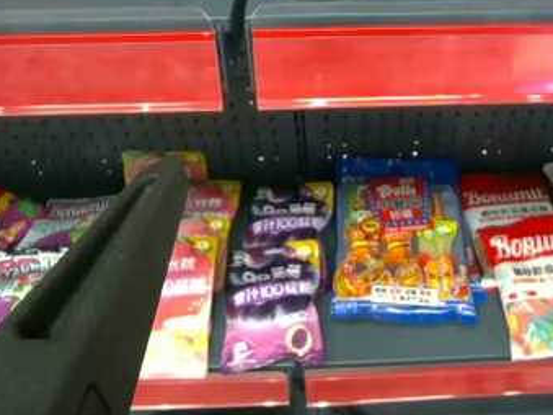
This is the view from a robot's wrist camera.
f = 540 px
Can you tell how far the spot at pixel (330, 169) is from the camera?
71.9cm

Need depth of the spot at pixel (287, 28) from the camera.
25.8cm

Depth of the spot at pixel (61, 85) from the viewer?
28.1cm

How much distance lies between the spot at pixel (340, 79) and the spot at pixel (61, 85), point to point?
13.9cm

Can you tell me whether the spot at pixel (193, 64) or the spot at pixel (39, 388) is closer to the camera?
the spot at pixel (39, 388)

